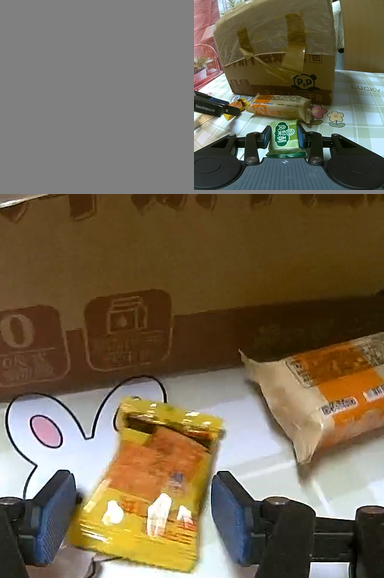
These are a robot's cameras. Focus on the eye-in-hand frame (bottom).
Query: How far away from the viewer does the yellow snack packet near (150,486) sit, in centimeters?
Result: The yellow snack packet near (150,486) sits about 16.6 cm away.
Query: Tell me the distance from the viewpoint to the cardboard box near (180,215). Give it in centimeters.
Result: The depth is 15.4 cm.
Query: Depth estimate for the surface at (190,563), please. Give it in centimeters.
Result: Maybe 15.3 cm.
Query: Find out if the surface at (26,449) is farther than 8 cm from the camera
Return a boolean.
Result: True
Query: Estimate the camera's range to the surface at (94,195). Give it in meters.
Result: I'd say 0.138 m.
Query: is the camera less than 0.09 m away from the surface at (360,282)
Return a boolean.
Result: False
